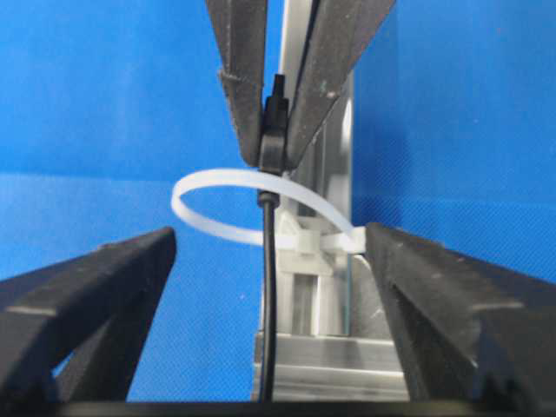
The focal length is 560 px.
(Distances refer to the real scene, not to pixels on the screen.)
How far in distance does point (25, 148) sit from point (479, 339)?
8.91 inches

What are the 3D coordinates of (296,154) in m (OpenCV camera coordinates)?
(0.006, -0.017, 0.153)

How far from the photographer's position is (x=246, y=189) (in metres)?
0.240

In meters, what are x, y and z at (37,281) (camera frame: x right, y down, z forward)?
(-0.040, 0.011, 0.095)

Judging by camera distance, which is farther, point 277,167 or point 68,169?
point 68,169

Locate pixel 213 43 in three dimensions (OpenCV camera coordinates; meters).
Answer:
(-0.029, -0.083, 0.270)

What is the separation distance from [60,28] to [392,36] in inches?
6.37

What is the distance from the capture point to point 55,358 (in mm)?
81

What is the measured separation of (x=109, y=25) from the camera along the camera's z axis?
0.908 feet

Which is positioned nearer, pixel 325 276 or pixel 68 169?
pixel 325 276

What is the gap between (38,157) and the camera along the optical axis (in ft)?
0.820

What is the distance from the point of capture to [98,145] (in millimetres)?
251

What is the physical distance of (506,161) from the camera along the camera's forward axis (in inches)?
9.51

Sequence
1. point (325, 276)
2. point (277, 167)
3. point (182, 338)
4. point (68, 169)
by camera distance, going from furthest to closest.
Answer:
point (68, 169)
point (182, 338)
point (325, 276)
point (277, 167)

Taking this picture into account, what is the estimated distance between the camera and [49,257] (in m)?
0.232

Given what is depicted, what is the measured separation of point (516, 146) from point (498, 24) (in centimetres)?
6.6

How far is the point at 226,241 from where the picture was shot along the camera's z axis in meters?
0.232

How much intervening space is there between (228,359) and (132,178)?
8.9cm

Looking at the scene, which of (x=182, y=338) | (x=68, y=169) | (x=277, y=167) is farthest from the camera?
(x=68, y=169)

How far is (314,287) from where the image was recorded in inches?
7.63

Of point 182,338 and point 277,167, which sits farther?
point 182,338

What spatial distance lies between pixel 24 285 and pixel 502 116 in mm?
219

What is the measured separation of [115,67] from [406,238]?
0.188 m
